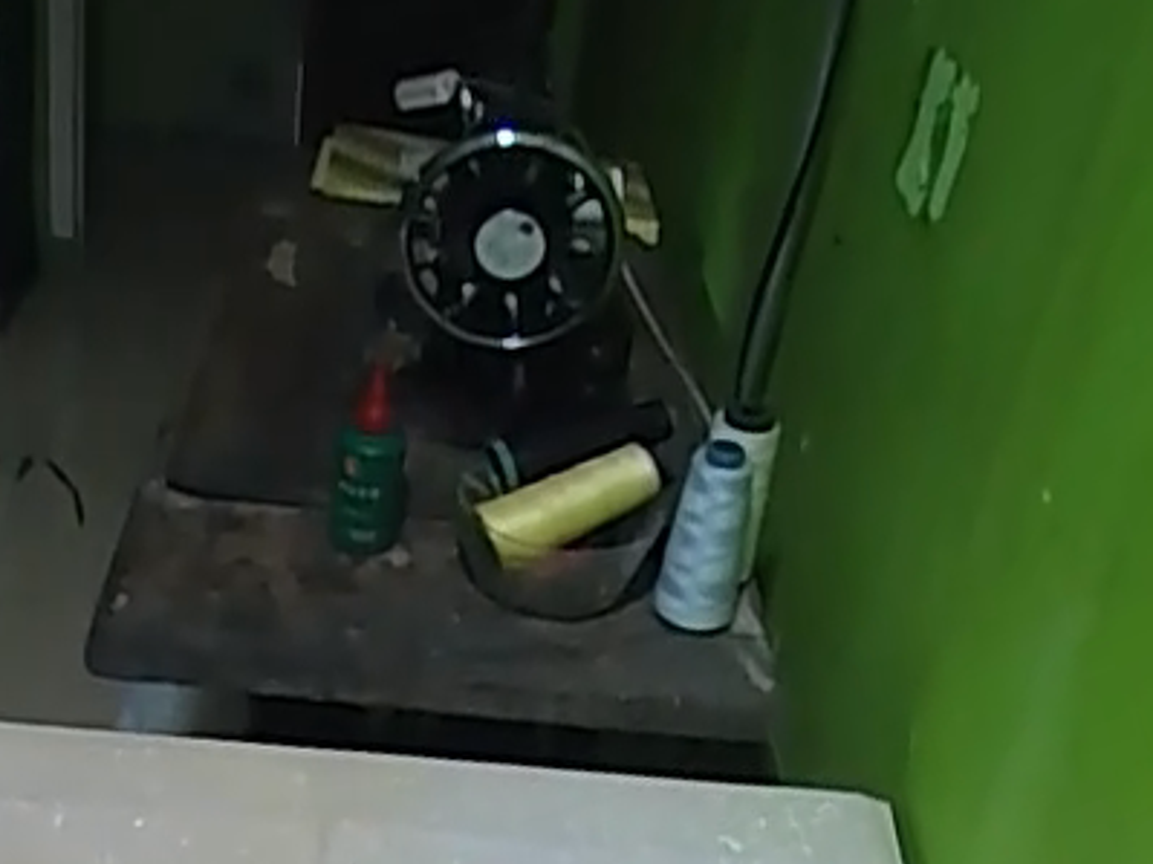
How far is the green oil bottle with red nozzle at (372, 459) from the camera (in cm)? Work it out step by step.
Endpoints: (375, 362), (364, 555)
Actual size ≈ 11.6 cm
Apparent size = √((375 - 364)² + (555 - 362)²) = 193 px
Focal length ≈ 1630 px
Depth = focal length · actual size / apparent size = 1630 · 11.6 / 193 = 98.0 cm
